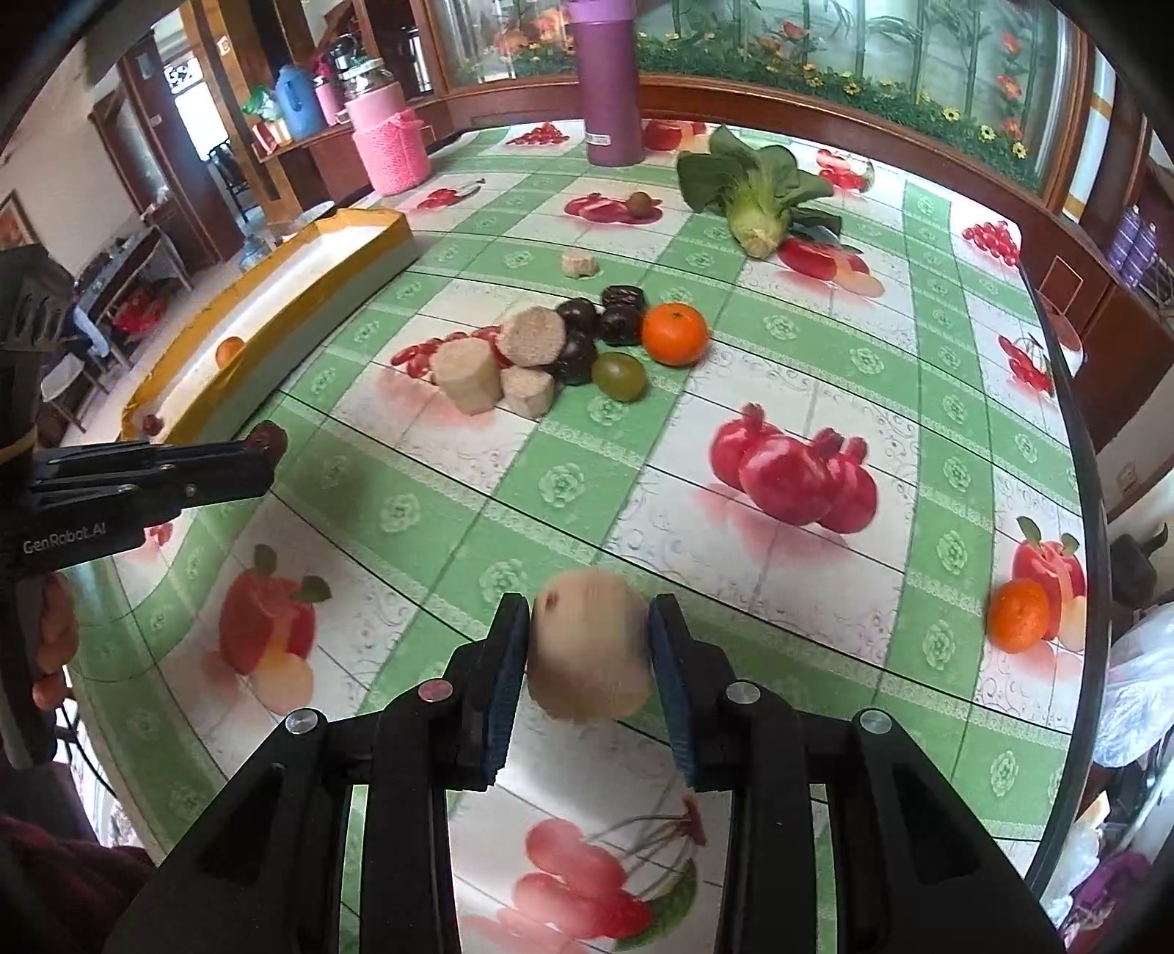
Suppose you stand behind the camera facing the same way. Which shoulder, left or right, is the date farther from? right
If the robot grabbed the green fruit seen at <618, 376> when it meant to grab the date, did it err to the left or right? right
If a waterline drawn on the image rose steadily from its bottom edge, which of the small tan cube seen at <578, 263> or the date would it reach last? the small tan cube
If a gradient fades the image to black at its bottom edge, which of the small tan cube seen at <578, 263> or the date would be dimmed more? the date
